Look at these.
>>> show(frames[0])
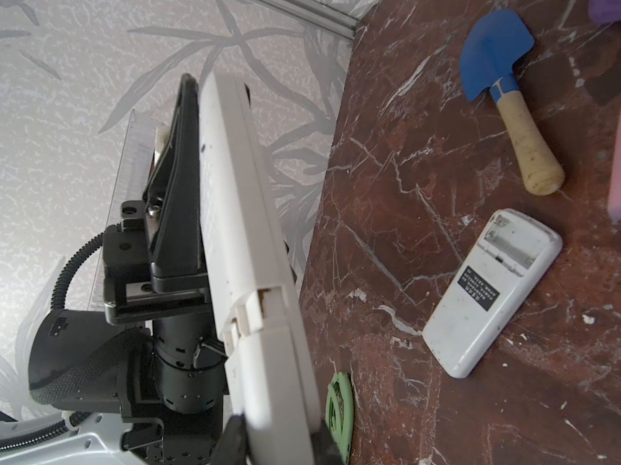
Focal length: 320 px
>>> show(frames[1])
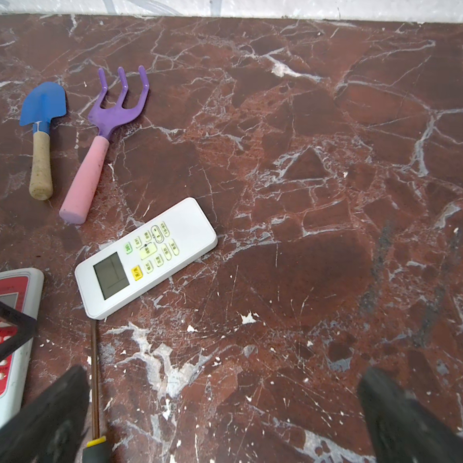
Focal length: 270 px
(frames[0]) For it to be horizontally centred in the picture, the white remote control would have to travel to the left.
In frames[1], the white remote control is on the left.
